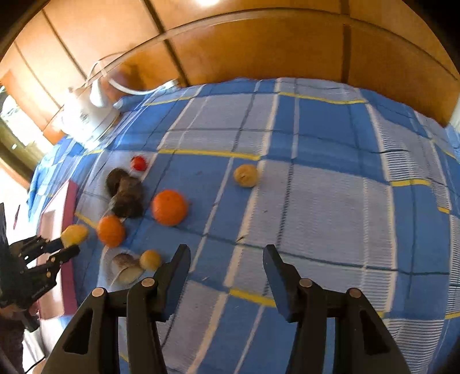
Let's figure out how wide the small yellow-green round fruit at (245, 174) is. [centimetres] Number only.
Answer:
2.6
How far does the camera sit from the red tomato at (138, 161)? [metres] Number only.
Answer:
0.245
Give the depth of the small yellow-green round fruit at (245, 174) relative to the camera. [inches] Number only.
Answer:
7.2
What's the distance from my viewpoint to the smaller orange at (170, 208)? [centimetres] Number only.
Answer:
17.6
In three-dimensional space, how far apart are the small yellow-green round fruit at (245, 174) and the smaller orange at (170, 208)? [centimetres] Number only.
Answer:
8.5
